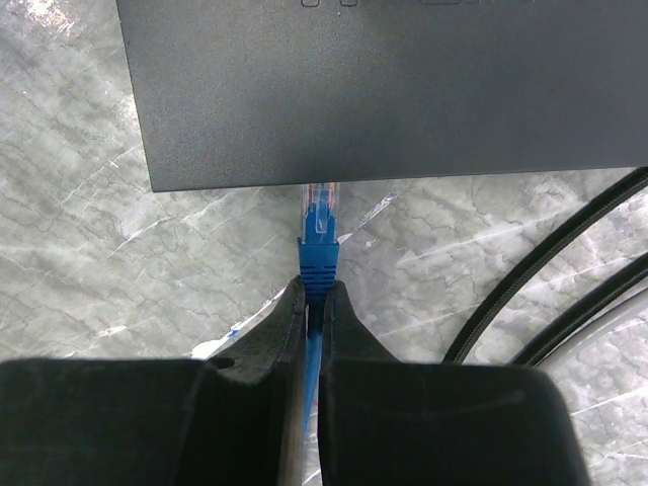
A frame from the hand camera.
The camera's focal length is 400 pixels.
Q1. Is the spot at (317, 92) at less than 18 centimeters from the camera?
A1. yes

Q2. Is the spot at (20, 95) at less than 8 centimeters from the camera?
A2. no

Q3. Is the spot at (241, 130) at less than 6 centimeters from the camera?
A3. no

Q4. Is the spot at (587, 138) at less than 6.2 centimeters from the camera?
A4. no

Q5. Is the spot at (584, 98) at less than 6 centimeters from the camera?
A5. no

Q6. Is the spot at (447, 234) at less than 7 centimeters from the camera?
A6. no

